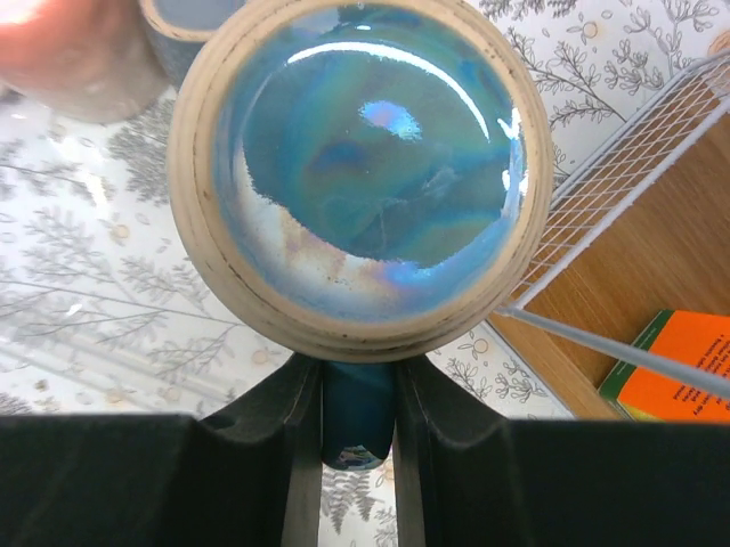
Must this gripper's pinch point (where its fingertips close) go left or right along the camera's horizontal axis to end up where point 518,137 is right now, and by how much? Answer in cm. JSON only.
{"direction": "right", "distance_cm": 3.2}

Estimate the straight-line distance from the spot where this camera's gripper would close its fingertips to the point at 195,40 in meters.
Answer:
0.124

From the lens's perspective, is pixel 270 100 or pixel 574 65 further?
pixel 574 65

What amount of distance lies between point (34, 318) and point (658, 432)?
1.006 feet

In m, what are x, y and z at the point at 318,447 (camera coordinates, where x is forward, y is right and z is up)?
(0.113, -0.012, -0.043)

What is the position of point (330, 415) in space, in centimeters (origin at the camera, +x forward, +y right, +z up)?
(10.9, -0.9, -3.3)

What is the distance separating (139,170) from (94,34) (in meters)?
0.081

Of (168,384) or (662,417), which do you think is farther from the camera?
(168,384)

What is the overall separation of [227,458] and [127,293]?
0.247m

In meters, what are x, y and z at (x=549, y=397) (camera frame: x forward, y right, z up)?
(0.285, 0.117, -0.076)

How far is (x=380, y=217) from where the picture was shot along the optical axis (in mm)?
88

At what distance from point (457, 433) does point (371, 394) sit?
4.4 centimetres

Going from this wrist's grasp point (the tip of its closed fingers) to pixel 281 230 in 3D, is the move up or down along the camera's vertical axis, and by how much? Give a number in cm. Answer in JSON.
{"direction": "up", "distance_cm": 2.8}

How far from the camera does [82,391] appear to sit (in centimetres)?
26.0

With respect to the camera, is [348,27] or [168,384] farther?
[168,384]

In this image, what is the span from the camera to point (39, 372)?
0.257m

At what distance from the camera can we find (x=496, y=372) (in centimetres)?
28.1

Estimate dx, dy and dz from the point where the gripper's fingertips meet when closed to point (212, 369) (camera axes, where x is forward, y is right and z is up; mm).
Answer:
(116, -89, -35)

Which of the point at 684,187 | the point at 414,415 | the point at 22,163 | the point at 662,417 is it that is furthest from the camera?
the point at 684,187

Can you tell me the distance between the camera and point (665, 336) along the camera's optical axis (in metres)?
0.254

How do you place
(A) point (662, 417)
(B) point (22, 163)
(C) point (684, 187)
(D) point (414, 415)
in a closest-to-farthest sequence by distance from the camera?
(D) point (414, 415) → (A) point (662, 417) → (B) point (22, 163) → (C) point (684, 187)

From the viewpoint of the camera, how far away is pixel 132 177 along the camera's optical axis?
25.2 centimetres

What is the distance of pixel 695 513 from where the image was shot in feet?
0.097

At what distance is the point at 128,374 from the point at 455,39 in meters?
0.257

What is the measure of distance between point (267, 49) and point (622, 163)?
223 mm

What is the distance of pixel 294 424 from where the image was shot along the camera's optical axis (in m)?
0.077

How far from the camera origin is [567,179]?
0.887 feet
